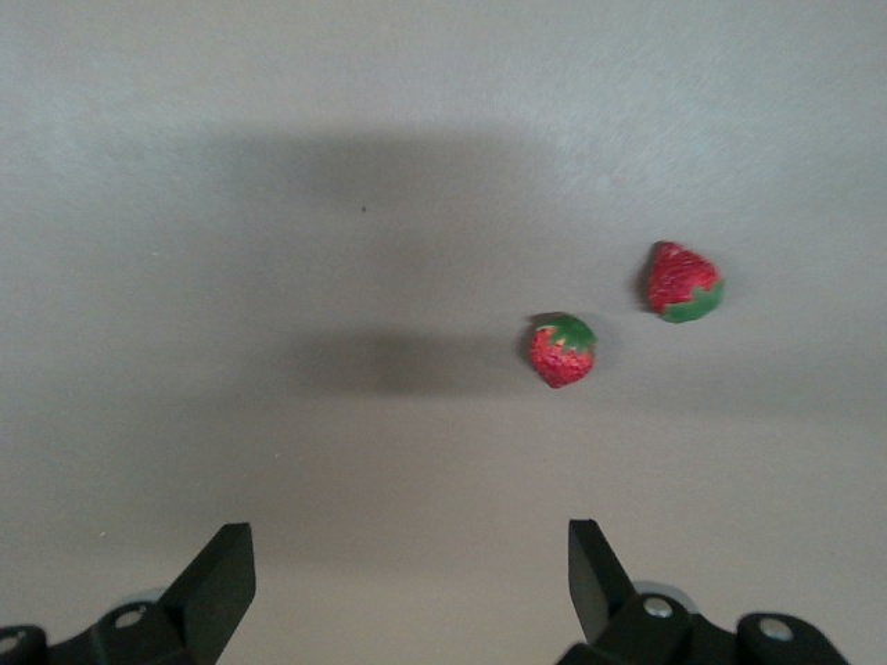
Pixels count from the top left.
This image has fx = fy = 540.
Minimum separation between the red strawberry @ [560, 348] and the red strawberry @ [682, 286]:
0.029 meters
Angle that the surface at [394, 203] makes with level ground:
0 deg
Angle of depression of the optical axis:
71 deg
